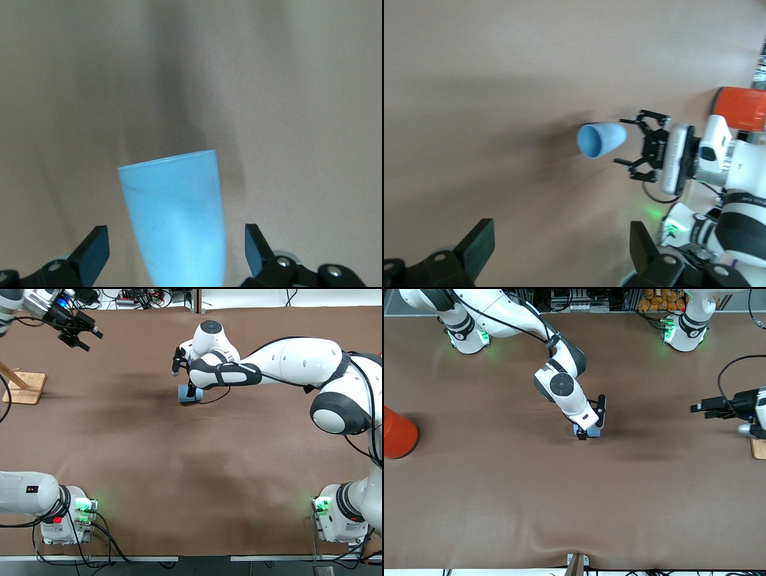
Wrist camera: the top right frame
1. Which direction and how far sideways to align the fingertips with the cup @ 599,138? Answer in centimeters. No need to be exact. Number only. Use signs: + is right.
6
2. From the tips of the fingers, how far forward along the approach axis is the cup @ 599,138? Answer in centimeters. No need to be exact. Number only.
37
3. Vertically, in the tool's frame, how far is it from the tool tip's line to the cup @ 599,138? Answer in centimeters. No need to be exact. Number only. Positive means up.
5
